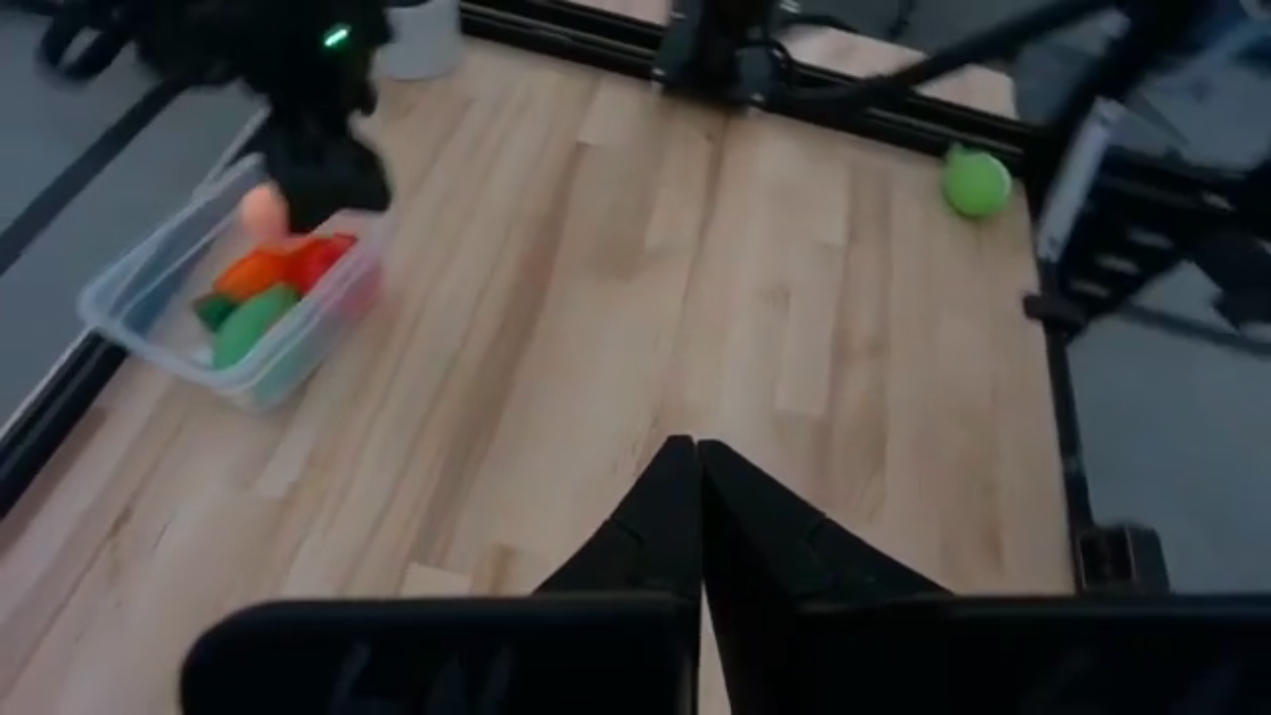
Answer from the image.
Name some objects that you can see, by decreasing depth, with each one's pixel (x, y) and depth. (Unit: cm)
1. green ball: [976, 185], 64.1 cm
2. orange toy carrot: [261, 269], 47.0 cm
3. green toy vegetable: [261, 312], 44.9 cm
4. clear plastic container: [141, 302], 44.1 cm

